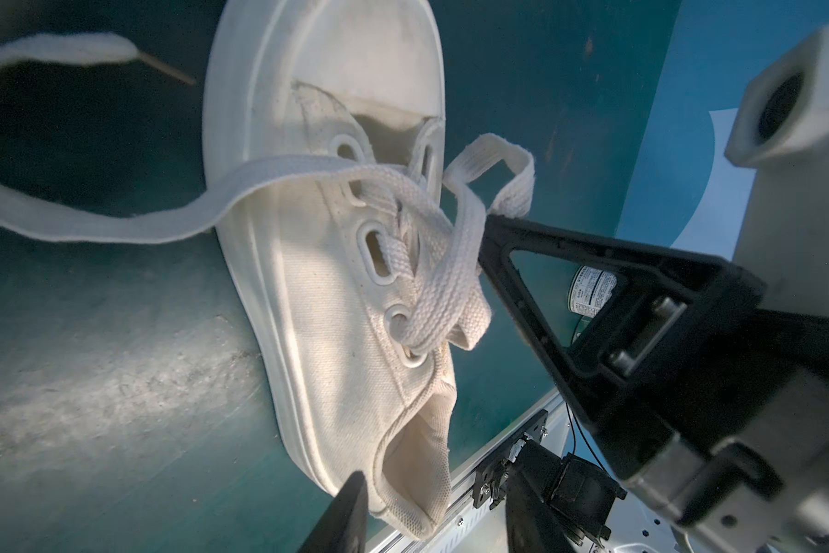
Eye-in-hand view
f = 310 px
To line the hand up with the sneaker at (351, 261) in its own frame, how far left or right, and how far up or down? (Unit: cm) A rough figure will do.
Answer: You'd move 3 cm left and 5 cm up.
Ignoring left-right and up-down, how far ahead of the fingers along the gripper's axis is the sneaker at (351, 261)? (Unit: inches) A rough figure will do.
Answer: The sneaker at (351, 261) is 2 in ahead.
